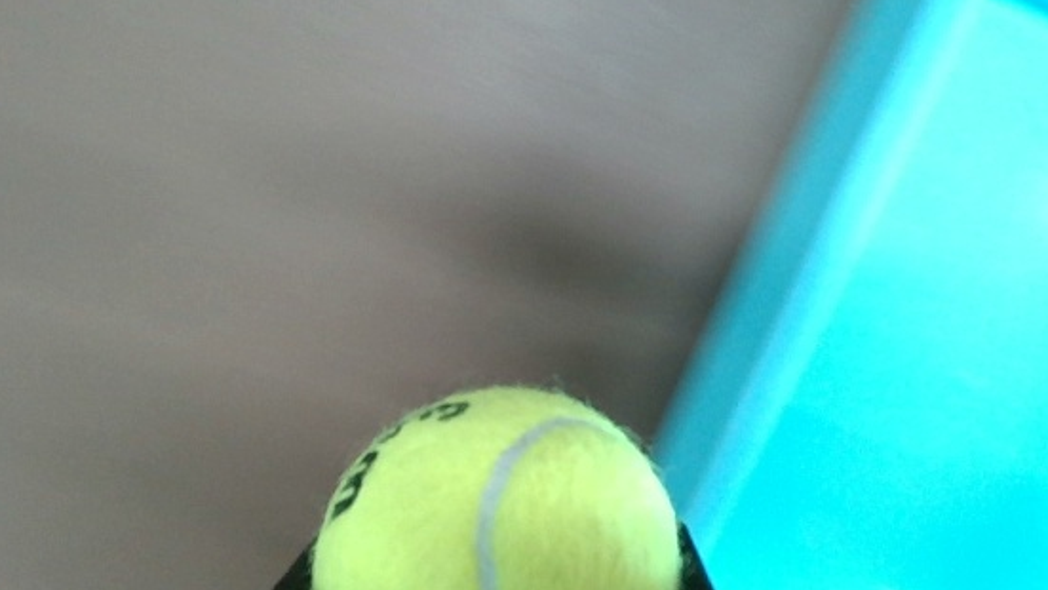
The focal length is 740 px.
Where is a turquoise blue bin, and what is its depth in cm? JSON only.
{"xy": [912, 436], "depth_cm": 33.5}
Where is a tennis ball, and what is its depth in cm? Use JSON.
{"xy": [499, 562], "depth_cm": 10.7}
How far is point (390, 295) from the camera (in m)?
0.321
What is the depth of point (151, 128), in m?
0.304
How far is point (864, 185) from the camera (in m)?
0.208
